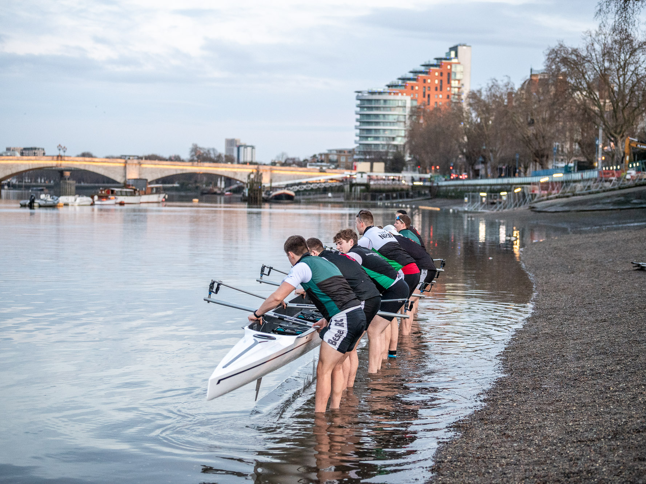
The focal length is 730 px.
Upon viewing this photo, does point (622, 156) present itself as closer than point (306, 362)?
No

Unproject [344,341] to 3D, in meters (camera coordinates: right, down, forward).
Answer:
(0.23, 1.06, 7.72)

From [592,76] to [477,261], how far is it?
36109 millimetres

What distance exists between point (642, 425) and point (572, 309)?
7828 millimetres

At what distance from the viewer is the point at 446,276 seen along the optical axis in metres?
21.4

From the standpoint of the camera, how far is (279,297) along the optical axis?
7.35 metres

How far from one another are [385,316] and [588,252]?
658 inches

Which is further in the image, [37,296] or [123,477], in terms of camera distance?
[37,296]

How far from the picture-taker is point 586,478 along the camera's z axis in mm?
5547

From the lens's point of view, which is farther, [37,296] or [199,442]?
[37,296]

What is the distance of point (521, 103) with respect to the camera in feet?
235

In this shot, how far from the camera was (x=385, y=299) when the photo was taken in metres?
9.78

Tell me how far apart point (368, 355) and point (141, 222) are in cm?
4413

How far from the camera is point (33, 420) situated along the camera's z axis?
26.8 feet

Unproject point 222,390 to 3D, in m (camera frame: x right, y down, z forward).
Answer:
(-1.06, 1.58, 7.77)

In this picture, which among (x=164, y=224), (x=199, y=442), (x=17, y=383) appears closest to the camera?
(x=199, y=442)

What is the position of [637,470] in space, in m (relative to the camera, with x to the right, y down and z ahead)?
(2.36, 1.71, 5.47)

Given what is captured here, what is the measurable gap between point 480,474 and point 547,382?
10.2 ft

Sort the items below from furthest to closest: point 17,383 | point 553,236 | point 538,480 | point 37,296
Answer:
point 553,236
point 37,296
point 17,383
point 538,480

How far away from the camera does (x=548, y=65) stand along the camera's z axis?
5537cm

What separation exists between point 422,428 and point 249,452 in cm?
186

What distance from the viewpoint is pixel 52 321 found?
1399 cm

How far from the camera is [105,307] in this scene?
1559 cm
